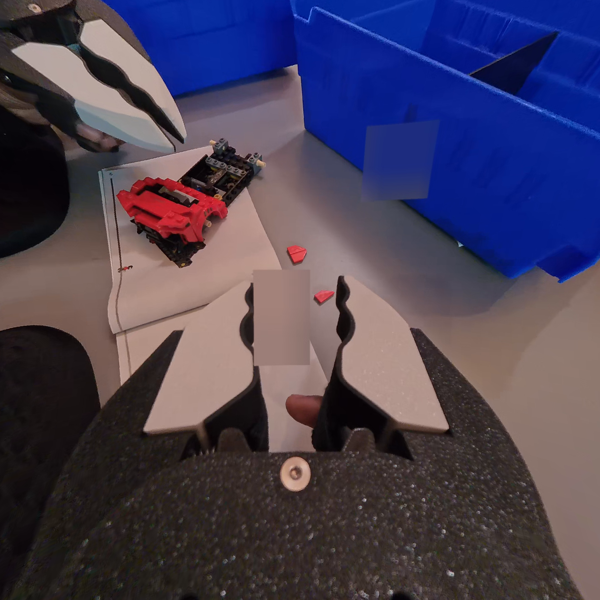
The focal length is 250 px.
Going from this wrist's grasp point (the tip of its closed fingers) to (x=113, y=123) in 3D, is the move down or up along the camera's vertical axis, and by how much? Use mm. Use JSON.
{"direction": "up", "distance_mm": 104}

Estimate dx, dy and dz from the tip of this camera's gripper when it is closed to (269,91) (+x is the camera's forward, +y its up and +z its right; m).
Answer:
(0.187, 0.264, -0.039)

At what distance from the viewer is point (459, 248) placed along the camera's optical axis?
0.223 meters

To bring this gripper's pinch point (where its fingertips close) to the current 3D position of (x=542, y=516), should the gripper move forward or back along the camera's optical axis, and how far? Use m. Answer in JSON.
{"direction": "back", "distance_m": 0.097}

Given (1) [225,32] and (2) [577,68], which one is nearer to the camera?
(2) [577,68]

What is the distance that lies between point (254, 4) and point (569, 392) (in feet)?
1.499

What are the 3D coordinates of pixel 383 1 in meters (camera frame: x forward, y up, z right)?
(0.252, 0.300, 0.084)

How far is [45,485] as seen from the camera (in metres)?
0.125

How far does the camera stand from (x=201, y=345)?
0.279 ft

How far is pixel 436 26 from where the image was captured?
296mm

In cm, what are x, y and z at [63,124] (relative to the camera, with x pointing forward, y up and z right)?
(17.3, 12.1, -16.2)

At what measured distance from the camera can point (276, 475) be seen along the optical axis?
0.049 metres

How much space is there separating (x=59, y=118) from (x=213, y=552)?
0.834ft

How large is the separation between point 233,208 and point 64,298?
152 millimetres

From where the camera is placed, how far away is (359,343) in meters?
0.085

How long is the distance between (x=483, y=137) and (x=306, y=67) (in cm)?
17.9

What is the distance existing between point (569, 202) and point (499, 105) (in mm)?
66

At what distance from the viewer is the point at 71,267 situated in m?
0.205

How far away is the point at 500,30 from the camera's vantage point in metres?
0.258

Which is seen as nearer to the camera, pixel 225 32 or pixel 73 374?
pixel 73 374

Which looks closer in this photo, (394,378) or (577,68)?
(394,378)

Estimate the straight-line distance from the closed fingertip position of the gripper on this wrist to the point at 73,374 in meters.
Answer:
0.151

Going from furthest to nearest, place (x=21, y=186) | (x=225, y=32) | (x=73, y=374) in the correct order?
(x=225, y=32), (x=21, y=186), (x=73, y=374)

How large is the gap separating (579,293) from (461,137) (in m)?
0.163

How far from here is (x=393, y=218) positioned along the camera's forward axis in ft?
0.777

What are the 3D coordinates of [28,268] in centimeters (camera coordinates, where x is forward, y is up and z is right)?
(20.3, 2.6, -22.0)

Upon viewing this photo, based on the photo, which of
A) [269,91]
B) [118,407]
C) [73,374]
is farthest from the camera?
[269,91]
